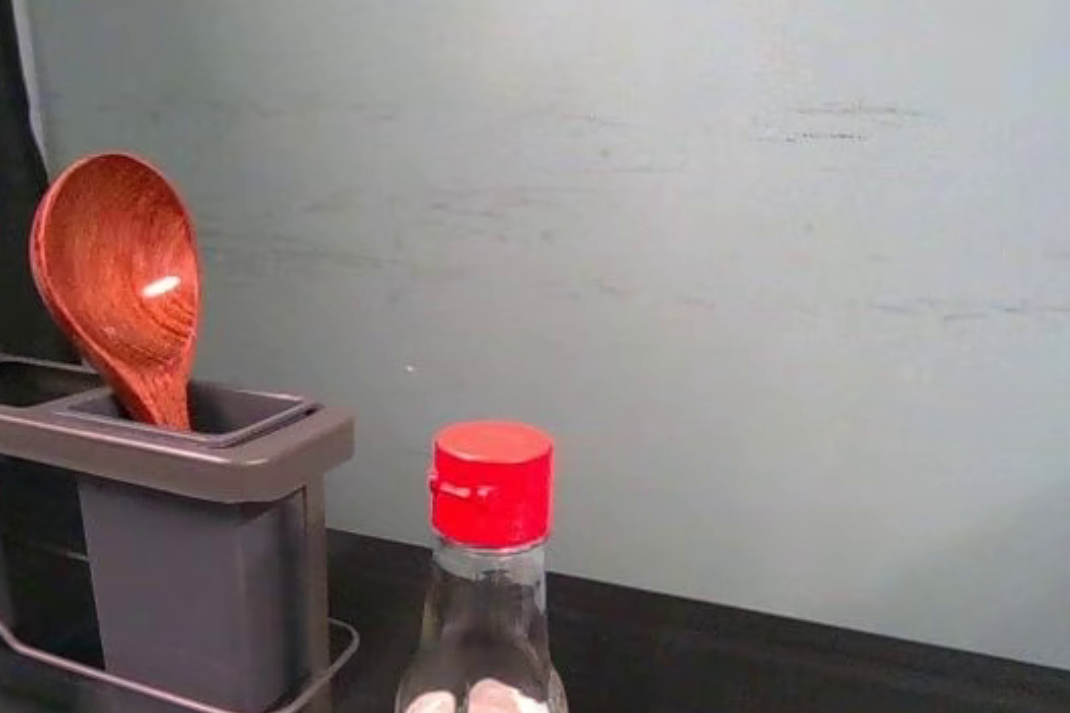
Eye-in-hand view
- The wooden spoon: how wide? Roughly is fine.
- About 51 mm.
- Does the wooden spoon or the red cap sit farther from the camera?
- The wooden spoon.
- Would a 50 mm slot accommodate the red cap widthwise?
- Yes
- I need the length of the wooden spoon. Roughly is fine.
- I'd say 73 mm.
